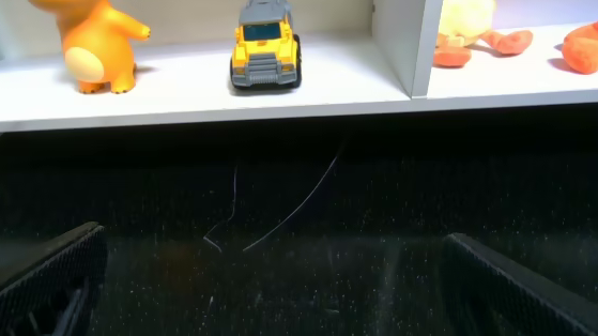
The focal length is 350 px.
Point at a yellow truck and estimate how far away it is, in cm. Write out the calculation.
Position in the image: (266, 46)
Edge pixels: (236, 41), (299, 39)
Apparent span = √((299 - 236)² + (41 - 39)²) = 63 px
True span ≈ 5.7 cm
Distance = focal length · true span / apparent span = 350 · 5.7 / 63 = 31.7 cm
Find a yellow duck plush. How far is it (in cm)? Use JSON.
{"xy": [465, 10], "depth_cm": 33.4}
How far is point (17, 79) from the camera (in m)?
0.431
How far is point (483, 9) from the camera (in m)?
0.337
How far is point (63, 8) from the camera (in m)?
0.296
